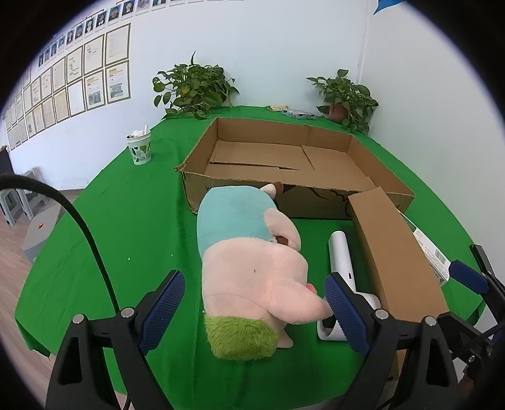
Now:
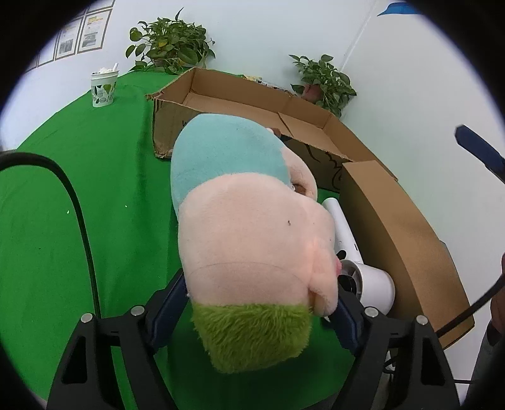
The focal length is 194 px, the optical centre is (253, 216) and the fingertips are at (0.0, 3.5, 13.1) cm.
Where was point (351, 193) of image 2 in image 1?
[355, 224]
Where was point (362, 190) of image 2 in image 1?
[360, 222]
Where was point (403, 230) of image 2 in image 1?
[391, 257]
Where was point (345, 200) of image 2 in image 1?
[355, 229]
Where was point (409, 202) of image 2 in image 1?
[406, 228]
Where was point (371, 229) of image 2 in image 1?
[368, 257]
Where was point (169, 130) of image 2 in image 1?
[198, 192]
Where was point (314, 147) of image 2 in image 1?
[318, 188]
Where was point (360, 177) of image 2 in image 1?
[360, 209]
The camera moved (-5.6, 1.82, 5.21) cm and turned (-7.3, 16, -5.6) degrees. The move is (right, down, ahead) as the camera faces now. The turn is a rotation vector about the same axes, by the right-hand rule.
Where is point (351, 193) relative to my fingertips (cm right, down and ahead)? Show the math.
In image 1: (355, 224)
Lens distortion: large, but it has little effect on this depth
Corrected for the turn = (355, 224) rotated by (7.3, -16, 5.6) degrees = (293, 206)
Disparity in x = 293 - 351 = -58 px
Pixels from centre = 293 - 253 = 40 px
Depth = (focal length × move right - pixels from centre × move ahead) / disparity = (194 × (-5.6) - 40 × 5.21) / (-58) = (-1086.4 - 208.4) / (-58) = -1294.8 / (-58) = 22.3 cm
Right of the camera ≈ 12.3 cm
Down from the camera ≈ -2.9 cm
From the fingertips = (right, down, depth) - fingertips = (12.3, -2.9, 22.3) - (0.0, 3.5, 13.1) = (12.3, -6.4, 9.2) cm
Would the fingertips close on that exact spot? no
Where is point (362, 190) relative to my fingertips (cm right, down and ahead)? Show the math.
In image 1: (360, 222)
Lens distortion: large, but it has little effect on this depth
Corrected for the turn = (360, 222) rotated by (7.3, -16, 5.6) degrees = (298, 205)
Disparity in x = 298 - 362 = -64 px
Pixels from centre = 298 - 253 = 45 px
Depth = (focal length × move right - pixels from centre × move ahead) / disparity = (194 × (-5.6) - 45 × 5.21) / (-64) = (-1086.4 - 234.45) / (-64) = -1320.85 / (-64) = 20.6 cm
Right of the camera ≈ 13.1 cm
Down from the camera ≈ -3.2 cm
From the fingertips = (right, down, depth) - fingertips = (13.1, -3.2, 20.6) - (0.0, 3.5, 13.1) = (13.1, -6.7, 7.5) cm
Would the fingertips close on that exact spot? no
